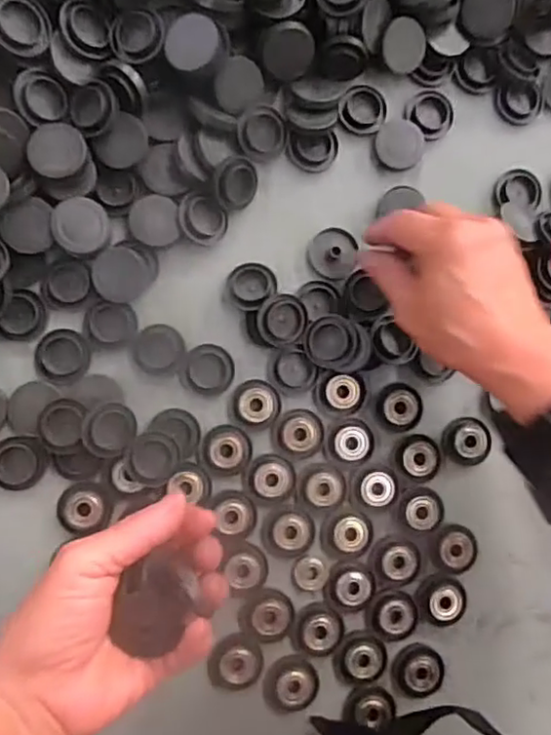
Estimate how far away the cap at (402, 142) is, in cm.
41.4
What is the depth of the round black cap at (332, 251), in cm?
40.5
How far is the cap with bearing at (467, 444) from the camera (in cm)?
40.9
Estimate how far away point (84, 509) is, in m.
0.37
